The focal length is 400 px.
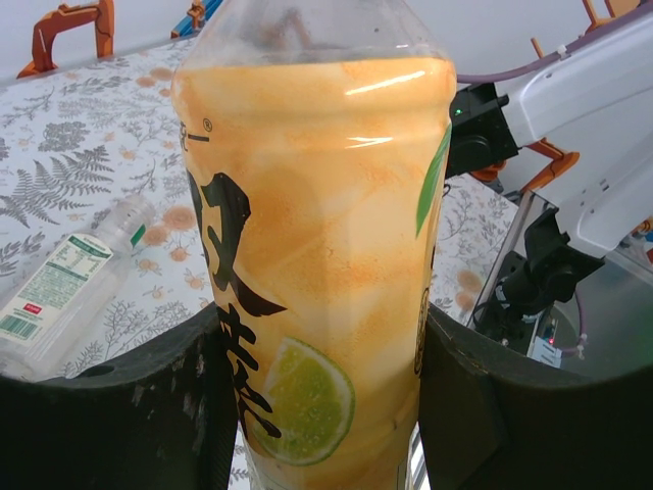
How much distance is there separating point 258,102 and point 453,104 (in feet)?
1.214

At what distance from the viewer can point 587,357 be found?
556mm

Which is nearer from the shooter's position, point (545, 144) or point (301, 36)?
point (301, 36)

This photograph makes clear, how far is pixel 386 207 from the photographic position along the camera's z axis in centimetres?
7.4

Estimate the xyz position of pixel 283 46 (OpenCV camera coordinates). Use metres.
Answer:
(-0.007, -0.033, 0.066)

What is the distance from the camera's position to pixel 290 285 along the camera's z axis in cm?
7.8

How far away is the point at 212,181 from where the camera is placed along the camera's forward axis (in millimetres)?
75

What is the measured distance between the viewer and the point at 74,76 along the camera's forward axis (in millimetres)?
615

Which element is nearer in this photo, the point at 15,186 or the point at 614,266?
the point at 15,186

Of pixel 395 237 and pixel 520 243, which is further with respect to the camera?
pixel 520 243

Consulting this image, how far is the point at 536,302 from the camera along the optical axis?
0.521 metres

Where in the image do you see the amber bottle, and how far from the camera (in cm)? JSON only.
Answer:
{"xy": [316, 204], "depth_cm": 7.1}

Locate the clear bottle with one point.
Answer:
(60, 291)

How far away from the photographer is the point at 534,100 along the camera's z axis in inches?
13.33

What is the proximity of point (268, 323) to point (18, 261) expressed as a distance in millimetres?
444

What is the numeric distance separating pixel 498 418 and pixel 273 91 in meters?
0.067

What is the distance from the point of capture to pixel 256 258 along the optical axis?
0.077 metres

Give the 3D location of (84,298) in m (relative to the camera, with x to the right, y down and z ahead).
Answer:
(-0.211, 0.047, 0.351)

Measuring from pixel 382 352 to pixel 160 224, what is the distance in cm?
45.4
